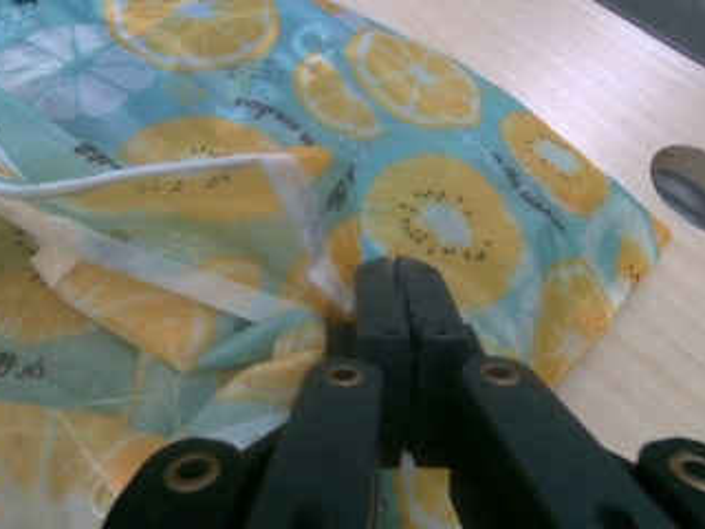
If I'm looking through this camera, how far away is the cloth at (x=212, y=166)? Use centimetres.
That's 9.6 cm.
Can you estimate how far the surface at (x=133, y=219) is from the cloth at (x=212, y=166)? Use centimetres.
Around 1.9 cm.
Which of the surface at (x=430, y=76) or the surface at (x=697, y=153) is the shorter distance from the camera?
The surface at (x=430, y=76).
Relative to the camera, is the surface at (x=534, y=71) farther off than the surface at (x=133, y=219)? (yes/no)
Yes.
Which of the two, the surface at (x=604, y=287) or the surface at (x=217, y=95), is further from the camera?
The surface at (x=604, y=287) is farther.
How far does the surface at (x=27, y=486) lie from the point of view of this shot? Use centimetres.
It's about 8.6 cm away.
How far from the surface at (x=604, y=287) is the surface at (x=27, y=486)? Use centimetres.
The distance is about 16.8 cm.
